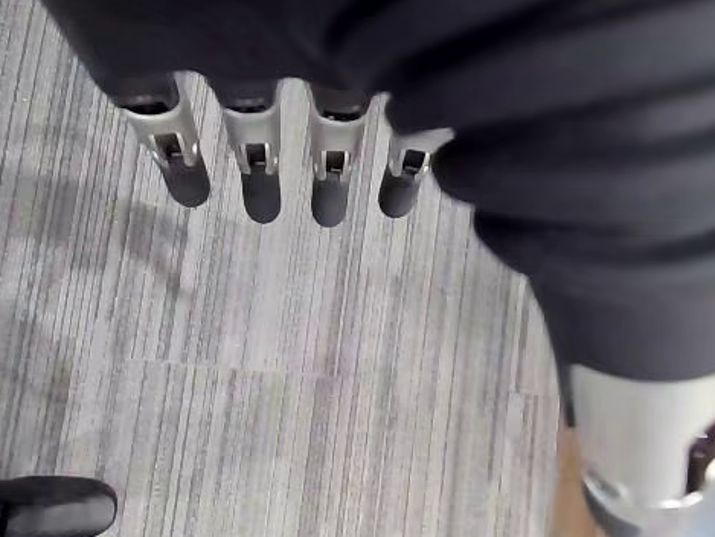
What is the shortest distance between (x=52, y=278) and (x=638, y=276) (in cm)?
61.9

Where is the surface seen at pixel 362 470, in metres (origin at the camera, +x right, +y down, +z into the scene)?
(0.009, 0.296, 0.666)

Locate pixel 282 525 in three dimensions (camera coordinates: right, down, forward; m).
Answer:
(-0.101, 0.356, 0.617)

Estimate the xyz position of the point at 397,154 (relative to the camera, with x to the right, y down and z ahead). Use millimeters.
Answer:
(13, -37, 161)

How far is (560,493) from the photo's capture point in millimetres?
775

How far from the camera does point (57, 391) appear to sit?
1.731ft

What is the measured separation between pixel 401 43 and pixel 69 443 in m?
0.630

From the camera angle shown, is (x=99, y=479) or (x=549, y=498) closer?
(x=99, y=479)

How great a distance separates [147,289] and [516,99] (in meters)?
0.597

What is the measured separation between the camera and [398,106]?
70 mm

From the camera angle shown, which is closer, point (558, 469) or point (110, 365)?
point (110, 365)

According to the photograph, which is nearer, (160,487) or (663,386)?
(663,386)

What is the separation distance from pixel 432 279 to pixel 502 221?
668 millimetres

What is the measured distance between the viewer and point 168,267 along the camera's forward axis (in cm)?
59.2

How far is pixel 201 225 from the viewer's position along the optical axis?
0.612 metres

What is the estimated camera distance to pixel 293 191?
657 mm

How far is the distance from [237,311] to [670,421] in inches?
23.07

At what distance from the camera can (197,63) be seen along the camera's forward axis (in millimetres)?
84

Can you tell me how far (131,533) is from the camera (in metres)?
0.547

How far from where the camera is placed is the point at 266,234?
2.096 feet

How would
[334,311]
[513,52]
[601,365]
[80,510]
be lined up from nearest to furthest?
[513,52] → [601,365] → [80,510] → [334,311]

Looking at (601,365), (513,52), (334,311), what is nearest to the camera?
(513,52)

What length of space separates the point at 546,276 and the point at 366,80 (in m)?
0.038
